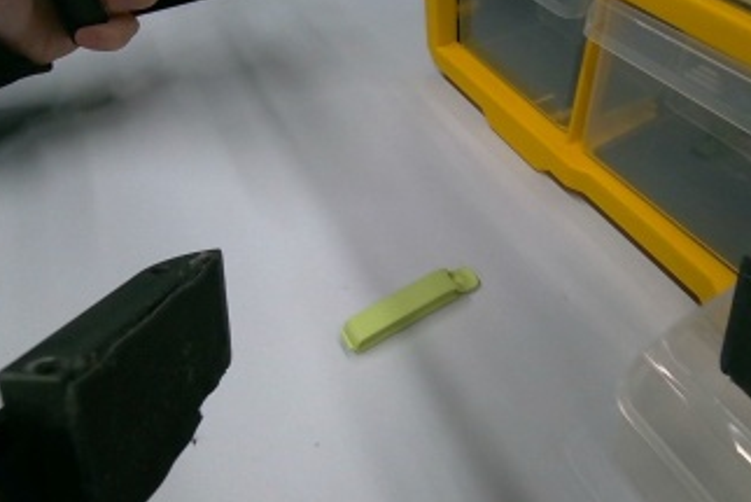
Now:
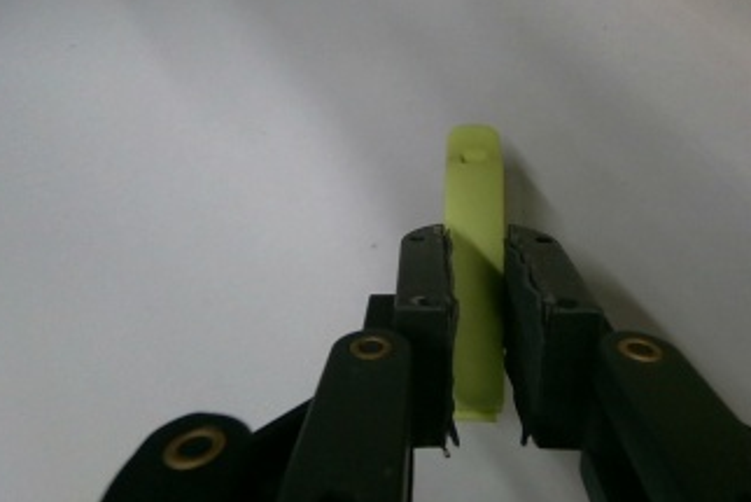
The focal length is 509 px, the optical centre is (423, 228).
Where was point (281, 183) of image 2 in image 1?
[300, 253]
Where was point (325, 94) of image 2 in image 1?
[333, 212]
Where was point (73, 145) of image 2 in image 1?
[181, 221]
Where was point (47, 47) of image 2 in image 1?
[177, 170]
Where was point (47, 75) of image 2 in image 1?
[174, 184]
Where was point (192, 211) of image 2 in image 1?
[246, 262]
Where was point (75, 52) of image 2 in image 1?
[193, 174]
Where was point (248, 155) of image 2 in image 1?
[284, 237]
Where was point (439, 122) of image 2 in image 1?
[393, 232]
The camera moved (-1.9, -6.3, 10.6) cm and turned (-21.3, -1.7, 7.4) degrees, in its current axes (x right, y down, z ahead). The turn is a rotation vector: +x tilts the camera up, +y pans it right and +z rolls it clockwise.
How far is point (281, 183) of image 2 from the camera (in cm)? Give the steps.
In image 1: (300, 253)
Lens distortion: small
Without the rotation = (300, 253) rotated by (21.3, 1.7, -7.4) degrees = (302, 75)
Disparity in y = 75 - 183 = -108 px
Pixels from centre = 75 - 228 = -153 px
Depth = (focal length · move down - pixels from centre · move ahead) / disparity = (509 · (-6.3) - (-153) · 10.6) / (-108) = (-3206.7 - (-1621.8)) / (-108) = -1584.9 / (-108) = 14.7 cm
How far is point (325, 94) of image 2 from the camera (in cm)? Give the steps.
In image 1: (333, 212)
Lens distortion: small
Without the rotation = (333, 212) rotated by (21.3, 1.7, -7.4) degrees = (328, 24)
Disparity in y = 24 - 94 = -70 px
Pixels from centre = 24 - 228 = -204 px
Depth = (focal length · move down - pixels from centre · move ahead) / disparity = (509 · (-6.3) - (-204) · 10.6) / (-70) = (-3206.7 - (-2162.4)) / (-70) = -1044.3 / (-70) = 14.9 cm
